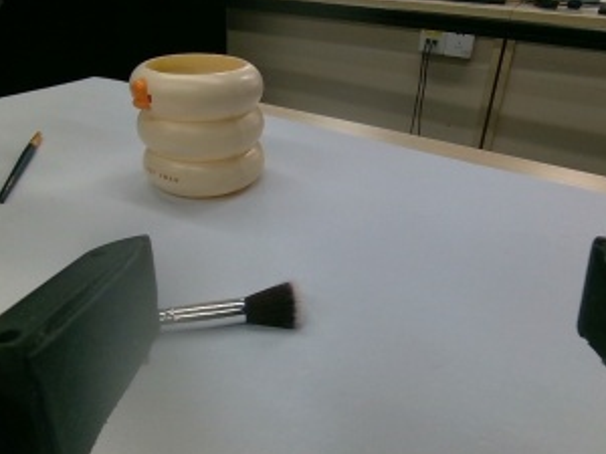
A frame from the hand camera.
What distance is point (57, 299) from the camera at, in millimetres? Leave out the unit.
63
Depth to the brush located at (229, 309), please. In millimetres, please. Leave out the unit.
240
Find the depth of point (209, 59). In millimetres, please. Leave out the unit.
383
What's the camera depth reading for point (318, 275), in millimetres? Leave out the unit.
282
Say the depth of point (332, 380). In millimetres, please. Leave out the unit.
211
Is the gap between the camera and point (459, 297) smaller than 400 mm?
Yes.
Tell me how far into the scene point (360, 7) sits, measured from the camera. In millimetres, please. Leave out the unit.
1137
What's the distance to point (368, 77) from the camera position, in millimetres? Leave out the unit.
1578
